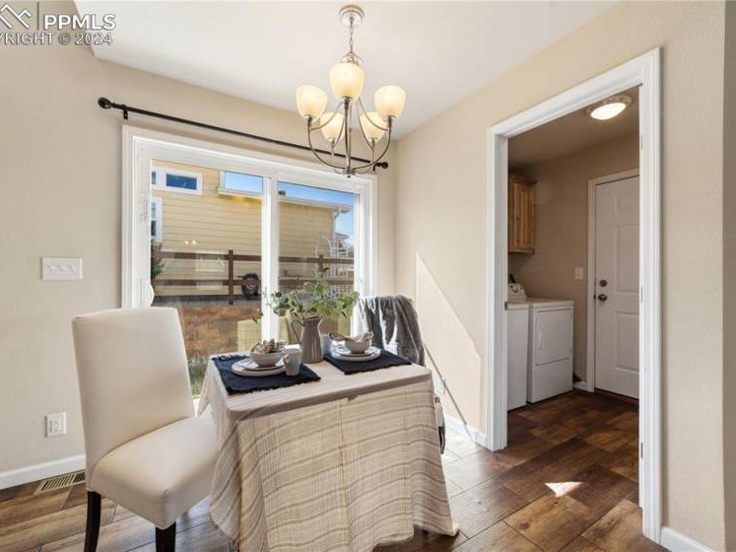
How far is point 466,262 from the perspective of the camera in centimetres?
245

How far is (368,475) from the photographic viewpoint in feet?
4.11

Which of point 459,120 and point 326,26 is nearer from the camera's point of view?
point 326,26

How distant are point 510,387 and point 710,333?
171 centimetres

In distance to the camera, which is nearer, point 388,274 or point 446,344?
point 446,344

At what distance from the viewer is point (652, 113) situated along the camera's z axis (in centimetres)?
150

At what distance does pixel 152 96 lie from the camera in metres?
2.14

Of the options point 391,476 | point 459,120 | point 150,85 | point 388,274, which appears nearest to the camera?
point 391,476

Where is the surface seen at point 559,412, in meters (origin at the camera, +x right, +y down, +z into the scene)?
(1.65, 1.18, 2.84)

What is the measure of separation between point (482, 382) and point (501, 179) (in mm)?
1421

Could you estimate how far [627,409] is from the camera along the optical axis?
9.44 feet

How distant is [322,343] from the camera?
1.63 metres

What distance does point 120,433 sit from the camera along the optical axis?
1316 mm

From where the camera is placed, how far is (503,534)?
1.50m

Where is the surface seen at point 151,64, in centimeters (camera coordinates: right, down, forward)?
(-138, -135, 206)

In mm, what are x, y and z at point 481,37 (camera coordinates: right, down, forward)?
(636, -1337, 1839)

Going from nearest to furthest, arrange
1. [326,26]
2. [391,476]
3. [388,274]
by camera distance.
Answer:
[391,476], [326,26], [388,274]

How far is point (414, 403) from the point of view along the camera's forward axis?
1.35 m

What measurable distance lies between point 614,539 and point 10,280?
3313mm

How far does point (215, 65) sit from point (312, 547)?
2607mm

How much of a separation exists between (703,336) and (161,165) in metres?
3.12

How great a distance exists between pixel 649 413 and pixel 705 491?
0.31 metres

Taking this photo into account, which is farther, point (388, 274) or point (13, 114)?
point (388, 274)
